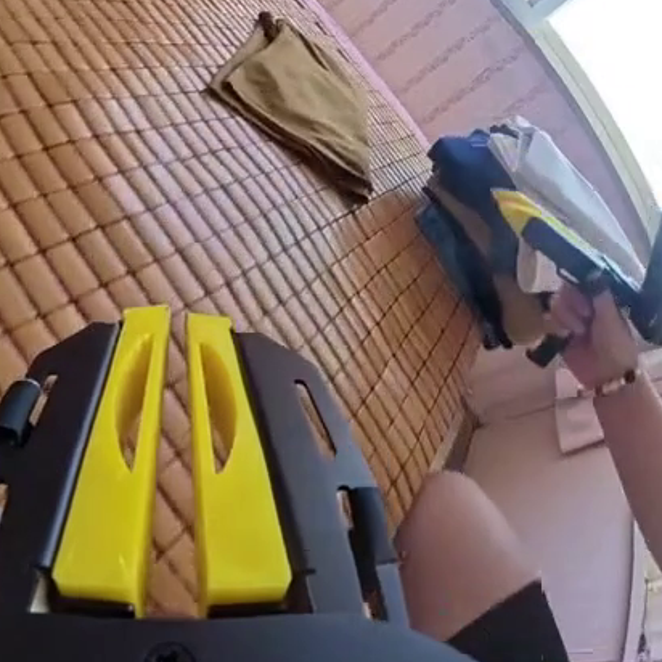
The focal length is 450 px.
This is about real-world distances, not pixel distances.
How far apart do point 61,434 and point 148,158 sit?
12.86 inches

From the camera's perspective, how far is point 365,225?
1.862ft

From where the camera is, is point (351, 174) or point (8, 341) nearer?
point (8, 341)

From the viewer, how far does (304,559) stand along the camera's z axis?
0.07 m

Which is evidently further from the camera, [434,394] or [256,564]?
[434,394]

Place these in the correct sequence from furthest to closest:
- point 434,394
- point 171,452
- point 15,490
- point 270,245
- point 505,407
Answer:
1. point 505,407
2. point 434,394
3. point 270,245
4. point 171,452
5. point 15,490

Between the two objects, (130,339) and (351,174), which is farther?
(351,174)

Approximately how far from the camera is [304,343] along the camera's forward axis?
0.39m

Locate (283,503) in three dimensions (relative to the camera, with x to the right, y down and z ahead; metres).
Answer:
(-0.007, 0.029, 0.075)

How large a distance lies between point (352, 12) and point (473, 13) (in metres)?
0.41

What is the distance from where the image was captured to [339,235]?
20.13 inches

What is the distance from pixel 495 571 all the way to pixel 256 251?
37.5 centimetres

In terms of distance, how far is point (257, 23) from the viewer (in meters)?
0.63

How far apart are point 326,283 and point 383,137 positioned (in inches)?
17.57

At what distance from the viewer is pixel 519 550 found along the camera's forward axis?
0.43m

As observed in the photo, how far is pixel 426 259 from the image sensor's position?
672mm

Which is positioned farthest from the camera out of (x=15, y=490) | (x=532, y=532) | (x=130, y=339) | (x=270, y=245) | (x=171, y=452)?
(x=532, y=532)

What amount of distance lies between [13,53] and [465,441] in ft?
5.85

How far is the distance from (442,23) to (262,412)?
62.53 inches

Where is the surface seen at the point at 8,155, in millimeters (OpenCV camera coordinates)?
(-213, -123, 240)

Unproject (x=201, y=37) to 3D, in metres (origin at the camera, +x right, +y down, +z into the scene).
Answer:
(-0.141, -0.371, 0.484)

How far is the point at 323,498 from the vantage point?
77mm

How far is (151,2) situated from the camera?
442 mm
